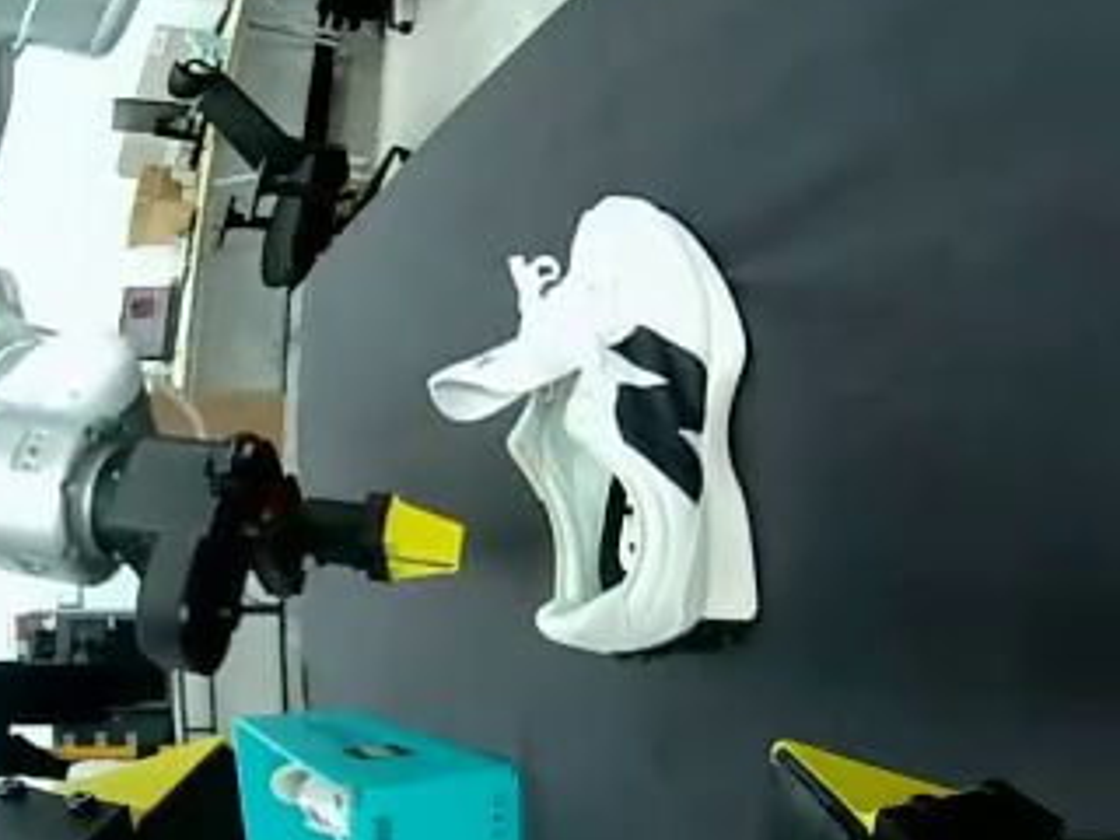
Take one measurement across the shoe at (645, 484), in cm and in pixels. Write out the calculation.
Physical size ≈ 25.7 cm
Edges: (540, 256), (712, 628)
Apparent size = √((712 - 540)² + (628 - 256)²) = 410 px
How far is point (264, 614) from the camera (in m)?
3.34
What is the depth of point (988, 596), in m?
0.29
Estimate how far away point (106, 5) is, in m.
0.45
